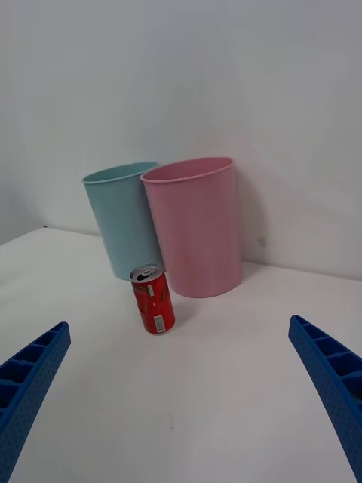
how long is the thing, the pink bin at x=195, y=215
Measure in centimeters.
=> 26.5 centimeters
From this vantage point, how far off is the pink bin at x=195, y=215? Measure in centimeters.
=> 47.4 centimeters
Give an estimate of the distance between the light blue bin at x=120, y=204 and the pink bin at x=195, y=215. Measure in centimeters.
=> 16.8 centimeters
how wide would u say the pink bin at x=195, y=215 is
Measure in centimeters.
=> 14.4 centimeters
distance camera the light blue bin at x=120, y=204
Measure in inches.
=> 22.2 inches
